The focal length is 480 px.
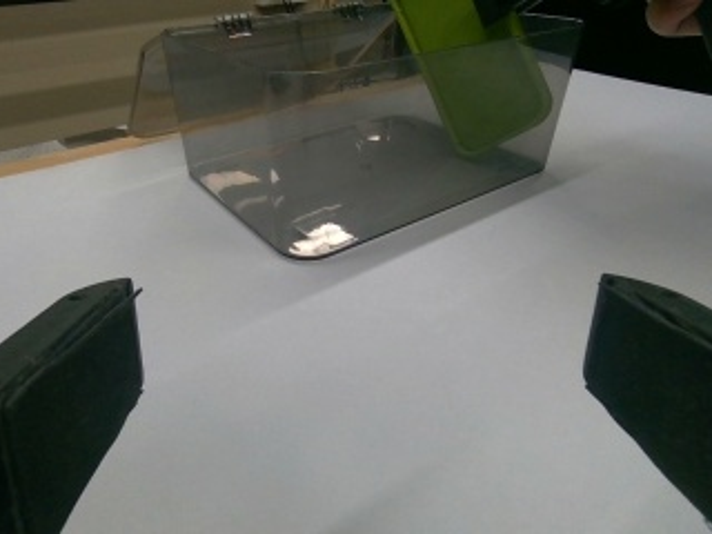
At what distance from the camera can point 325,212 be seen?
0.25 meters

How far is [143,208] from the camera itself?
31.1 cm

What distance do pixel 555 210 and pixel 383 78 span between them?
15.2cm

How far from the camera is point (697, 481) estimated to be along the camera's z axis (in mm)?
77

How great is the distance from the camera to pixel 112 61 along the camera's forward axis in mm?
1239

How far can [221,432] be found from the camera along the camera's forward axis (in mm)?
172

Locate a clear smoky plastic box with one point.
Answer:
[285,101]

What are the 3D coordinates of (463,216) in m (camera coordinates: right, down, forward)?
(0.066, -0.031, 0.309)

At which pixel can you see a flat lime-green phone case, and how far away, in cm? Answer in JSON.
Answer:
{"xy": [475, 67], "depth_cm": 26.9}

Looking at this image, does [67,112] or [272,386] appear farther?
[67,112]

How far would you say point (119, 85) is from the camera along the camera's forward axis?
4.204 ft

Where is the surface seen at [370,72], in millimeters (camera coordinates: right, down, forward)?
(6, -91, 226)

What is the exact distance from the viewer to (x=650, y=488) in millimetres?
163

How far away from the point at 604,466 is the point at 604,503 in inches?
0.57

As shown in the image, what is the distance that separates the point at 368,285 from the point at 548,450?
11.0 cm

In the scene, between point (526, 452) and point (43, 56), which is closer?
point (526, 452)

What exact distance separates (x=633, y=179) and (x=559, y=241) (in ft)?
0.39

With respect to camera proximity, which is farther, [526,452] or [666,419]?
[526,452]

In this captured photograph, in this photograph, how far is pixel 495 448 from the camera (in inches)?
6.79
